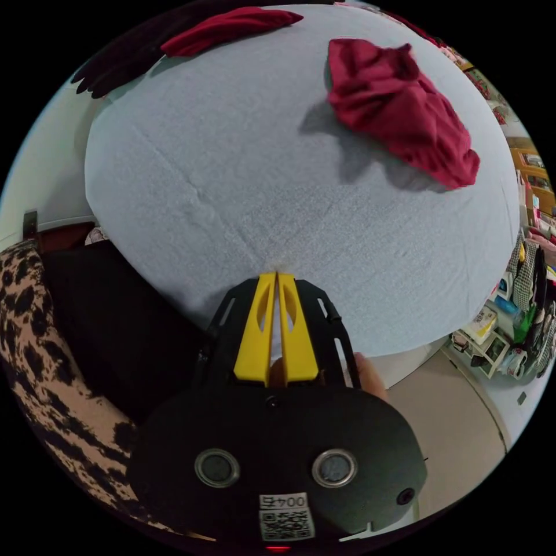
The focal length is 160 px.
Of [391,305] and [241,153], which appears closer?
[241,153]

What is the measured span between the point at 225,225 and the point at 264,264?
8.0cm

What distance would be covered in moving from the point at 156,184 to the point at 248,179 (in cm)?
15.8

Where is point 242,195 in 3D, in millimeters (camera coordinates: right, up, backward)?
(-45, 120, -196)

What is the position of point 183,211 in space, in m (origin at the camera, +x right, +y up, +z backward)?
(-0.140, 0.110, -0.205)

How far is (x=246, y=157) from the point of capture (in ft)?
0.573

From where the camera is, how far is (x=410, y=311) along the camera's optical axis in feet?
0.817

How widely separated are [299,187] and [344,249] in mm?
106

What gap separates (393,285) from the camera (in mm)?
232

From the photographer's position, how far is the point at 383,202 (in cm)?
18.7

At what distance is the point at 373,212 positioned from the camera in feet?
0.637

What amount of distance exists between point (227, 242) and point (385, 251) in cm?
24.0

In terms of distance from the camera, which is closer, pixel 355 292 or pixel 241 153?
pixel 241 153

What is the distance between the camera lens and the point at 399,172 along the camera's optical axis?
6.50 inches

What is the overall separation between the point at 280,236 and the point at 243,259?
6.3cm

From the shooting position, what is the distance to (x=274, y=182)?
0.616ft

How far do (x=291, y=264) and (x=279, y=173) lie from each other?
0.420 ft

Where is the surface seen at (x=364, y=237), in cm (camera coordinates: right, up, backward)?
(12.9, 6.8, -20.8)

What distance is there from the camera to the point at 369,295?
24.1 cm

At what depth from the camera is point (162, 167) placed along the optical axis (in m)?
0.176
